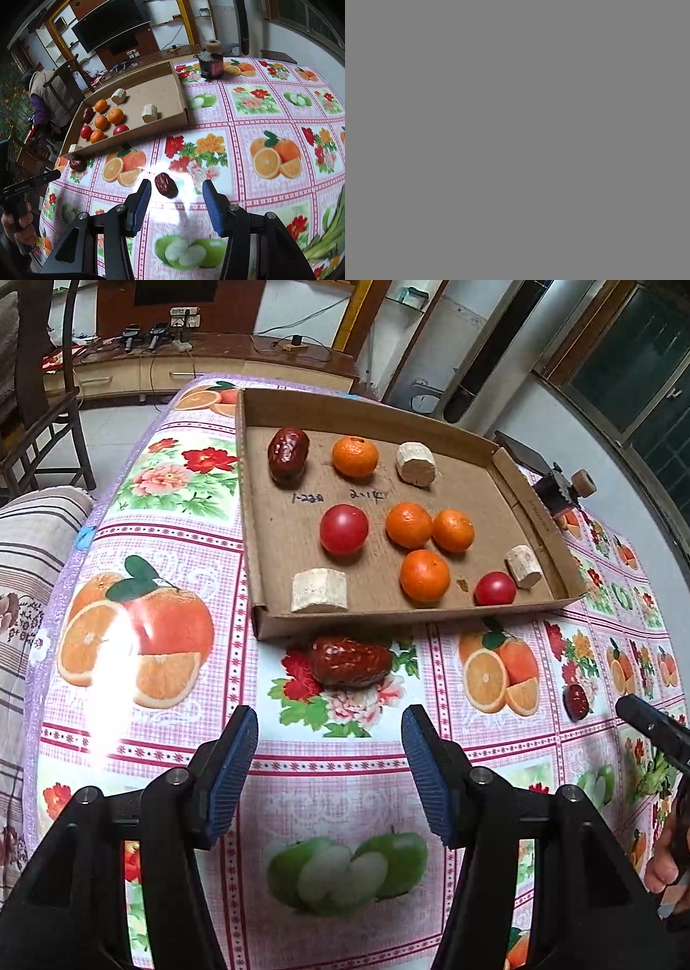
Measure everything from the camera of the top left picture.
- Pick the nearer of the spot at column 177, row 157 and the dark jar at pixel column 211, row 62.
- the spot at column 177, row 157
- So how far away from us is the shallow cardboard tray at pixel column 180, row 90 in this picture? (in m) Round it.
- 0.21 m
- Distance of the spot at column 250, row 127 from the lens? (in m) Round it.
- 0.18 m
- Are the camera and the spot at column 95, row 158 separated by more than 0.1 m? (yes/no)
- yes
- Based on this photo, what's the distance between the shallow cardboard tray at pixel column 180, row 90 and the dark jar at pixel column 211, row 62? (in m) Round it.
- 0.11 m
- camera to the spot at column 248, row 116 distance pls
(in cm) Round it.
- 19 cm
